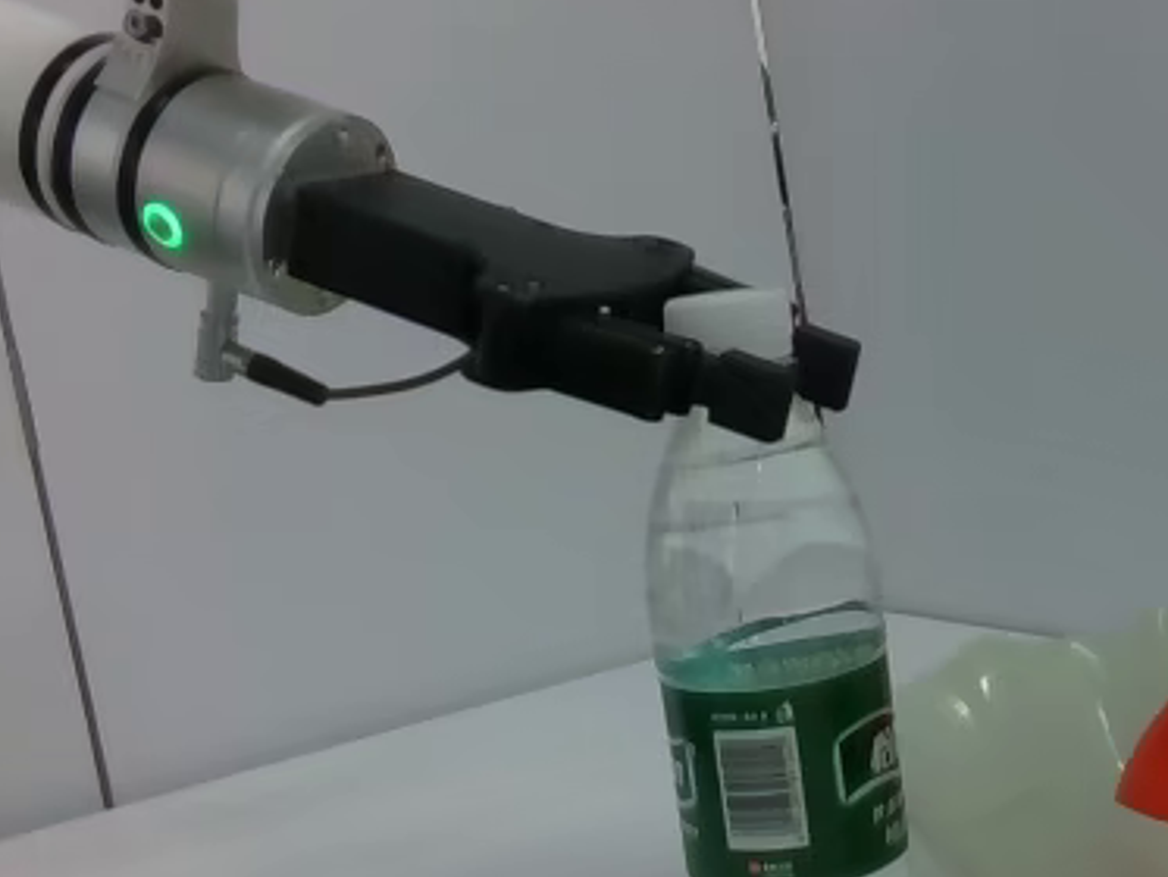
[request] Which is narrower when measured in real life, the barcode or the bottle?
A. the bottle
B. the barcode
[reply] B
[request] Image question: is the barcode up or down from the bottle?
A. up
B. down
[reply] B
